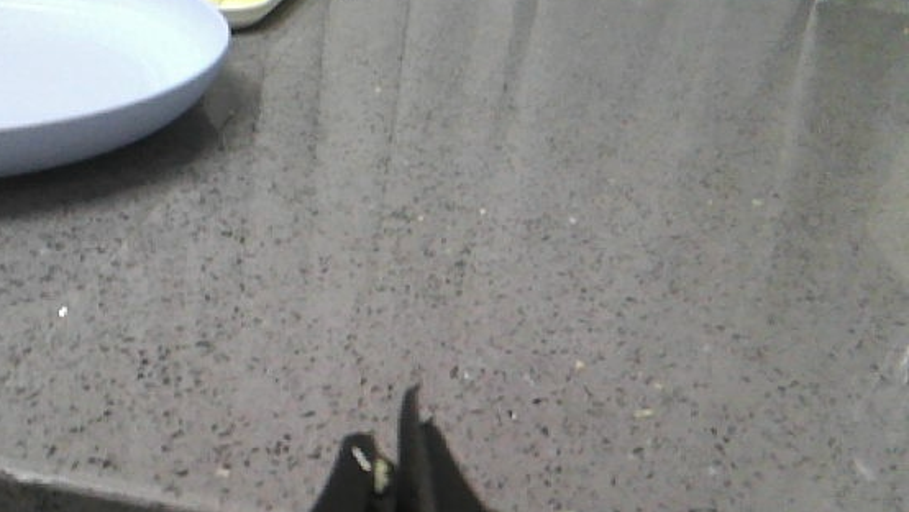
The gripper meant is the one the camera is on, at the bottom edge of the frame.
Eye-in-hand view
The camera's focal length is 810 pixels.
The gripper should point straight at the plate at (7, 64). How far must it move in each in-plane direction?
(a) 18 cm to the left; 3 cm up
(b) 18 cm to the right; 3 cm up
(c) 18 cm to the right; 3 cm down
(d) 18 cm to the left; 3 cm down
(a)
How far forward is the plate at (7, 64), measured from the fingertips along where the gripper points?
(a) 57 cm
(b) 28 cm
(b)
